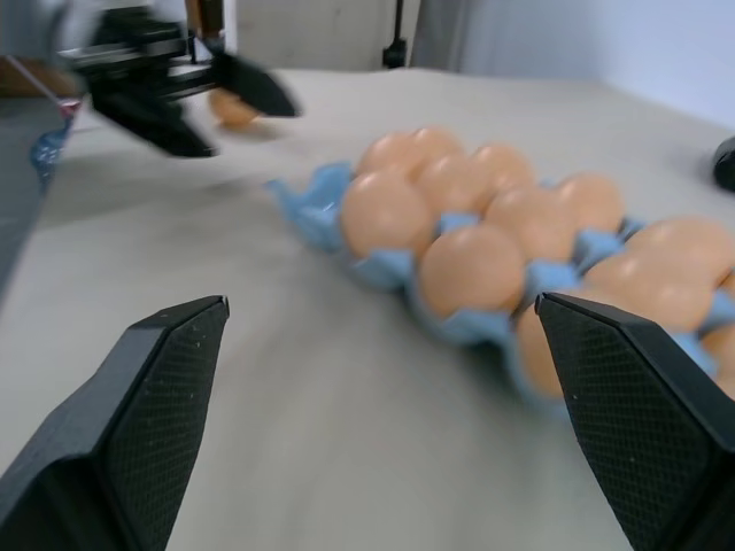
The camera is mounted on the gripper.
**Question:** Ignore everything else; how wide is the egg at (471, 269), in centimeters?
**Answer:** 4.0cm.

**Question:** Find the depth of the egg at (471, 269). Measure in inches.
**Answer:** 6.6in.

